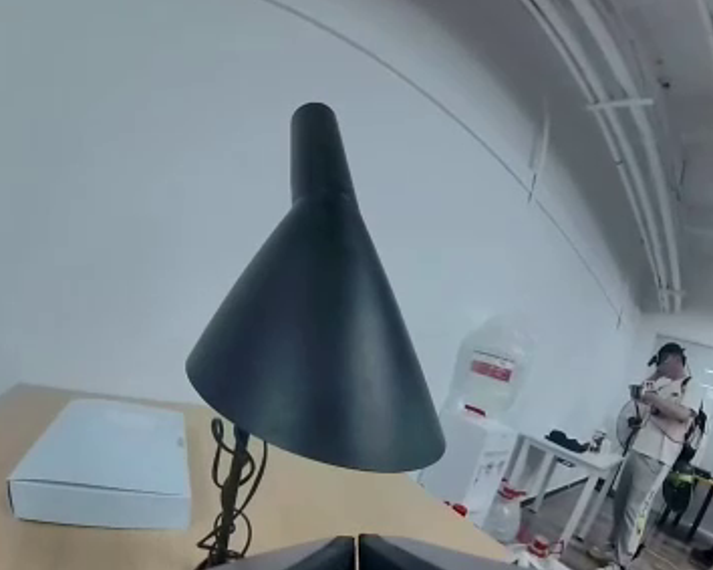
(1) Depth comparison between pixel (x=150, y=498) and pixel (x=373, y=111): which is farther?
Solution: Pixel (x=373, y=111).
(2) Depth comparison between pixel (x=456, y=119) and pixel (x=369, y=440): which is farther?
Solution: Pixel (x=456, y=119).
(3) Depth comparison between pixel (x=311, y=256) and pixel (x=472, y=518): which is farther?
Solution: Pixel (x=472, y=518).
